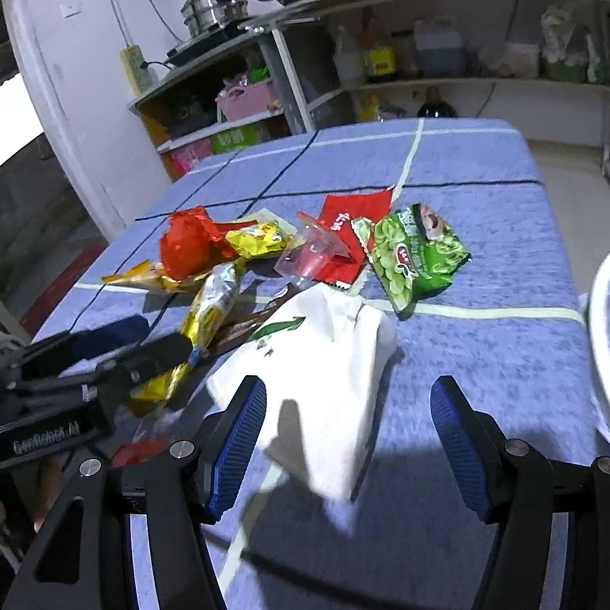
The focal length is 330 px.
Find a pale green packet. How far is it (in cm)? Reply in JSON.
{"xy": [415, 252], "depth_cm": 19.7}
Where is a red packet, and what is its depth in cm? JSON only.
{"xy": [340, 271], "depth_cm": 22.5}
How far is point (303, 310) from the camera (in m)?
0.165
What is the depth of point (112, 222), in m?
1.082
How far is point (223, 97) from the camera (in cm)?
88.6
